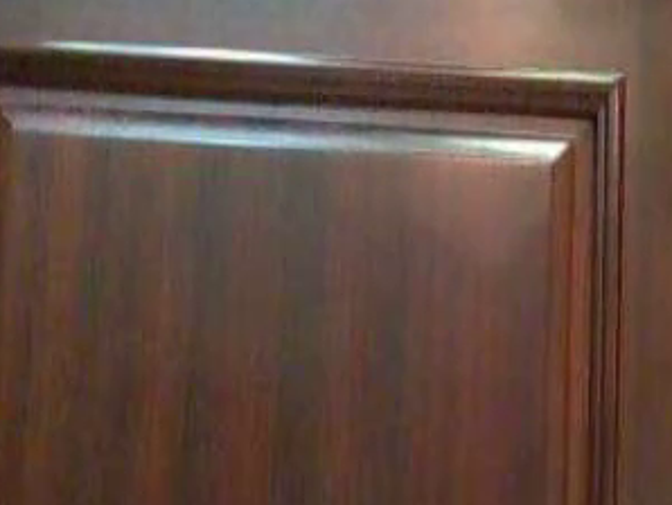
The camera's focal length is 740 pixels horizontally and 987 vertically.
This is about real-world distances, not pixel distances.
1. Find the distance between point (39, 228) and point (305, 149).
17.7 centimetres
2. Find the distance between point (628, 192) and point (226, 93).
27.6 centimetres
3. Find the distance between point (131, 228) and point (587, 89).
31.3 centimetres
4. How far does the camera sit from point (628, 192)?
47.3 centimetres
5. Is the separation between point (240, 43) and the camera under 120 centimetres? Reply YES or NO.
YES
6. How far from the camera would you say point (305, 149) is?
51.3 centimetres
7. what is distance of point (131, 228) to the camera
52.4 centimetres
